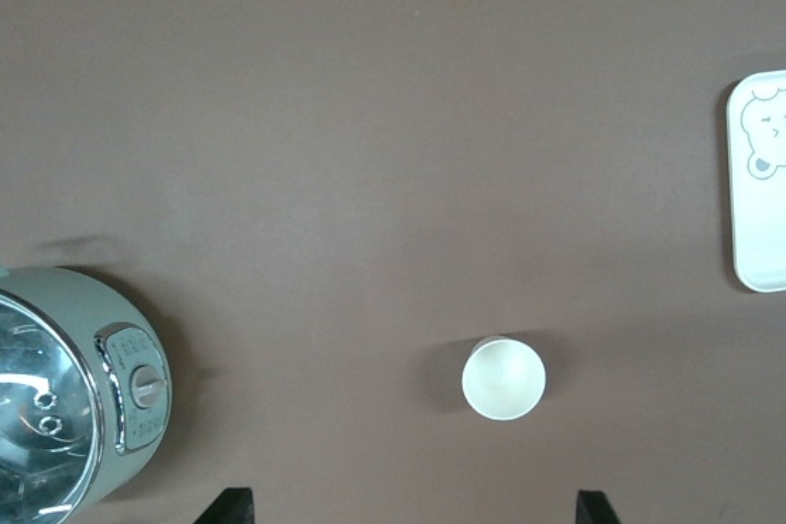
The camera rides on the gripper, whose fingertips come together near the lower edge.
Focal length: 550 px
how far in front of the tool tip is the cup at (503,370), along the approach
~37.3 cm
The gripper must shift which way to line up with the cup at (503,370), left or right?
right
